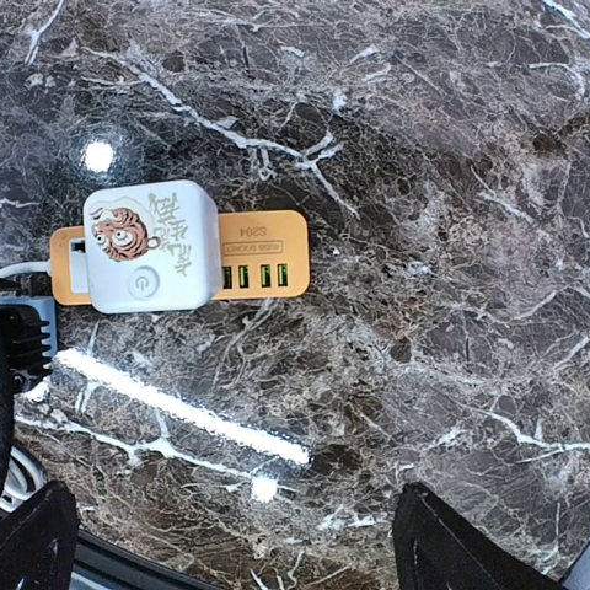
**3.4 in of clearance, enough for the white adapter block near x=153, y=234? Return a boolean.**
True

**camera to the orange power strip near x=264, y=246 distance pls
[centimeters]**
23.4

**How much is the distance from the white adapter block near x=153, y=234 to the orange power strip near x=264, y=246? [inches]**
3.0

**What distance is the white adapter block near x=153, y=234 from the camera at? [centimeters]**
17.8

